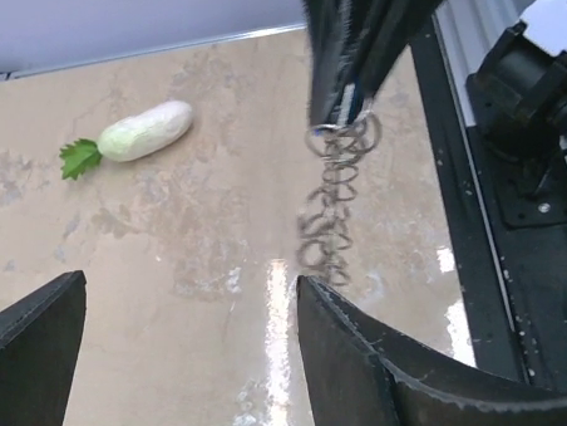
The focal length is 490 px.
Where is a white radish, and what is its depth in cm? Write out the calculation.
Location: (146, 133)
Endpoints: (99, 152), (192, 113)
Apparent size = sqrt((192 - 99)^2 + (152 - 113)^2) = 101 px
Physical size ≈ 12.8 cm
Depth = focal length * physical size / apparent size = 490 * 12.8 / 101 = 62.1 cm
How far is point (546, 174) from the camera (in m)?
0.484
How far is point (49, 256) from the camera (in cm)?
61.3
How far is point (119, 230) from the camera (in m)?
0.606
